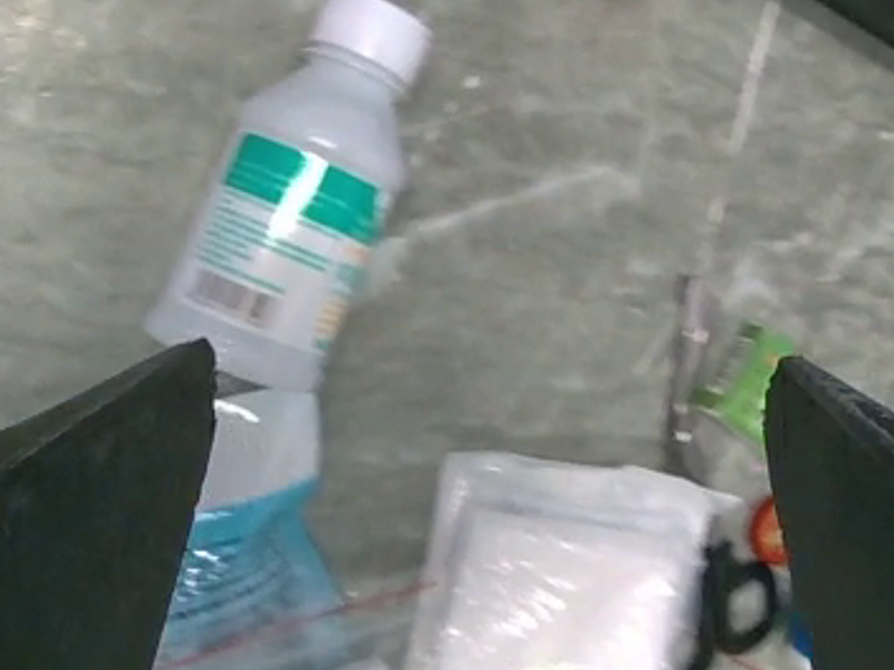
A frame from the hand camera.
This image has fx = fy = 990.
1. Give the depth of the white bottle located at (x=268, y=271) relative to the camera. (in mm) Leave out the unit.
233
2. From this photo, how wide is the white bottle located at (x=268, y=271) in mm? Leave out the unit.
41
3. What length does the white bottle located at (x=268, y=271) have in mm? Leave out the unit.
98
